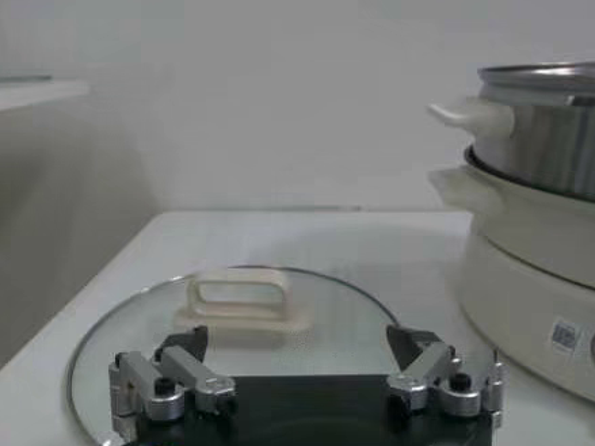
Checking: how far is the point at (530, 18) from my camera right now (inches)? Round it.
24
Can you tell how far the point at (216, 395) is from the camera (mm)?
145
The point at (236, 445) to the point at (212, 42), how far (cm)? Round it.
62
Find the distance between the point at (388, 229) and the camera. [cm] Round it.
64
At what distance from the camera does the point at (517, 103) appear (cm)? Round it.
31
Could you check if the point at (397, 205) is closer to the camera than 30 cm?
no
